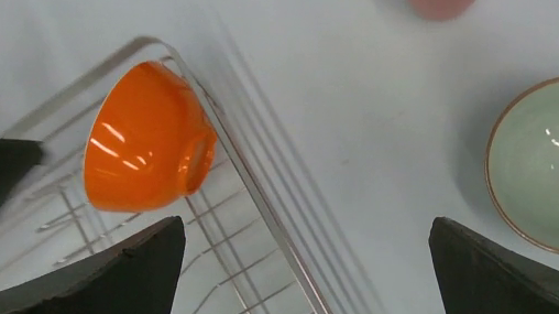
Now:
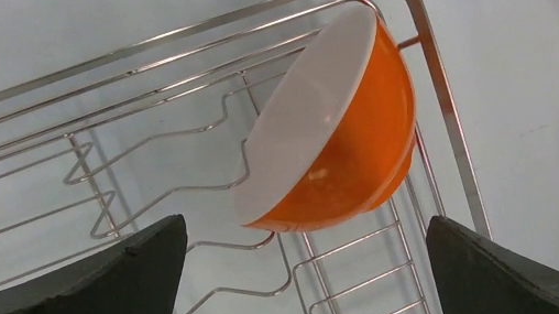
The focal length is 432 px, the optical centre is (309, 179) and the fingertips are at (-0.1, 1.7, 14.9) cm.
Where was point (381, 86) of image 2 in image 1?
[133, 99]
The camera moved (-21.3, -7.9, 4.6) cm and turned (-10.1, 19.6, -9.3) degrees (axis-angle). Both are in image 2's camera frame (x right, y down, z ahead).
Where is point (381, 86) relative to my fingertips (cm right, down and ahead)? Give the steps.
Same point in image 1: (133, 99)
Lens distortion: small
Without the rotation = (133, 99) rotated by (10.1, -19.6, 9.3) degrees = (-68, -66)
Disparity in x = -68 − 381 = -449 px
Pixels from centre = -68 − 309 = -377 px
Depth = (focal length × move right − pixels from centre × move ahead) / disparity = (432 × (-21.3) − (-377) × 4.6) / (-449) = (-9201.6 − (-1734.2)) / (-449) = -7467.4 / (-449) = 16.6 cm
Right of the camera = (x − centre x) × depth / focal length = (381 − 309) × 16.6 / 432 = 2.8 cm
Down from the camera = (y − centre y) × depth / focal length = (86 − 179) × 16.6 / 432 = -3.6 cm
From the fingertips = (right, down, depth) − fingertips = (2.8, -3.6, 16.6) − (-0.1, 1.7, 14.9) = (2.9, -5.3, 1.7) cm
If I closed now, would that point be between the fingertips? no
